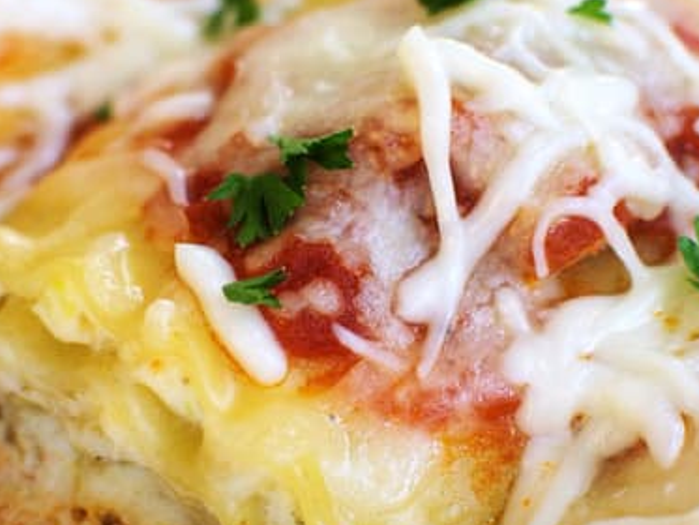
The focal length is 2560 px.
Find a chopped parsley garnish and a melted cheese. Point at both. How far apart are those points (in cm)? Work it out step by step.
Chopped parsley garnish: pixel (278, 188), depth ~ 24.7 cm
Melted cheese: pixel (231, 315), depth ~ 24.1 cm
Difference in the image plane ~ 1.3 cm
Depth difference = 24.7 - 24.1 = 0.6 cm
Distance = sqrt(difference in the image plane**2 + depth difference**2) = sqrt(1.3**2 + 0.6**2) = 1.4 cm
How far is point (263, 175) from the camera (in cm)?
25.0
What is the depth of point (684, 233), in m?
0.253
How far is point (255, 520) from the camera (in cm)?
24.4
